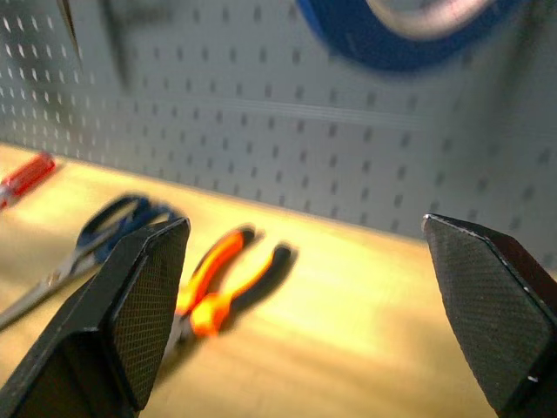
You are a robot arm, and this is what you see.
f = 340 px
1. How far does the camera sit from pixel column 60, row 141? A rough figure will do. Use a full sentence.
Relative to the camera, pixel column 60, row 141 sits at a depth of 436 millimetres.
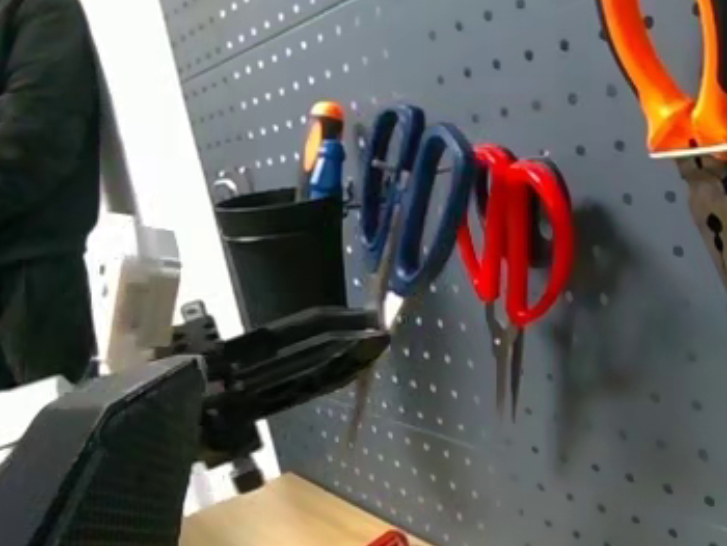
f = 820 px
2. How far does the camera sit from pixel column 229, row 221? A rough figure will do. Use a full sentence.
Relative to the camera, pixel column 229, row 221 sits at a depth of 482 millimetres.
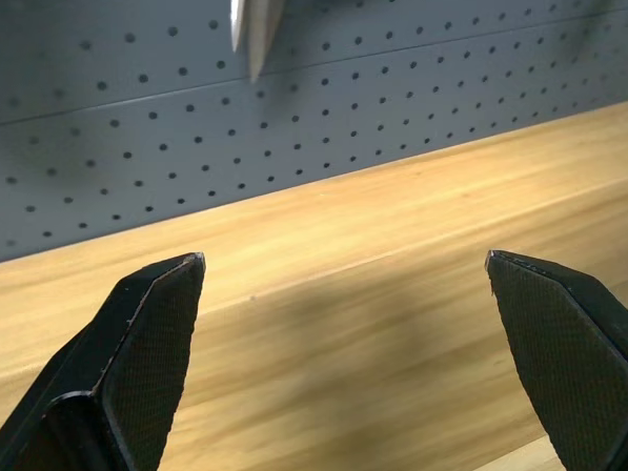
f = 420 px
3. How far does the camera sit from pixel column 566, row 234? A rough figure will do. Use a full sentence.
Relative to the camera, pixel column 566, row 234 sits at a depth of 308 millimetres.
